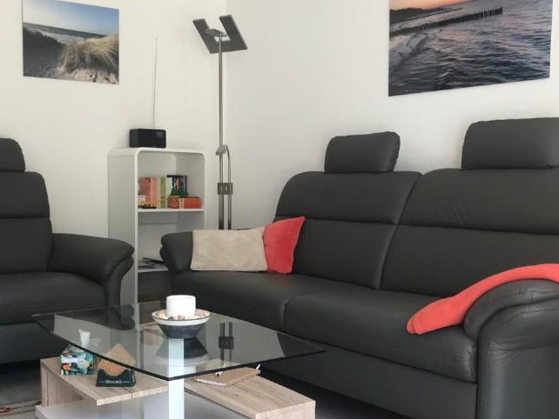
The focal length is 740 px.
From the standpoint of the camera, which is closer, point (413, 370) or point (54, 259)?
point (413, 370)

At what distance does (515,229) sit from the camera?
10.3ft

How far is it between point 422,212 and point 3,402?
209 centimetres

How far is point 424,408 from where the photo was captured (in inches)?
102

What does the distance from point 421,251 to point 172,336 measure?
1362 millimetres

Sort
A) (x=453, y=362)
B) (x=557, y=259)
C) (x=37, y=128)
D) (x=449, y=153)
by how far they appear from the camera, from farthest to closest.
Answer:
(x=37, y=128), (x=449, y=153), (x=557, y=259), (x=453, y=362)

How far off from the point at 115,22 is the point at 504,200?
9.39ft

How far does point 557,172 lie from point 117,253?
2.07 meters

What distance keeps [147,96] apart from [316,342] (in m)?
2.63

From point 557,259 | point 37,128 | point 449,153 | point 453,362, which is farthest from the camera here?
point 37,128

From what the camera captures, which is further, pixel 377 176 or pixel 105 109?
pixel 105 109

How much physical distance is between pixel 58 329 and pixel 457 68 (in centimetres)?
234

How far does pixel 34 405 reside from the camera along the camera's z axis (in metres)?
3.11

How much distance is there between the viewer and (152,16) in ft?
16.6

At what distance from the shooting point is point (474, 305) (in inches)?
95.8

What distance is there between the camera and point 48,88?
459 centimetres

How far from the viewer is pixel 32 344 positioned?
339 centimetres

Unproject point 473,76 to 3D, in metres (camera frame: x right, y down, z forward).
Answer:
(0.94, -0.65, 3.73)

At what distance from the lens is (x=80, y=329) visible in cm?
270

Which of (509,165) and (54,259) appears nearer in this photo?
(509,165)

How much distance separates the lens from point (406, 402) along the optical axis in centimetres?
265

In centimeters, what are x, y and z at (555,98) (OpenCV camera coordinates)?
(123, -49, 340)

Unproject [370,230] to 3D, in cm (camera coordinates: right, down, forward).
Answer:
(45, 11, 373)
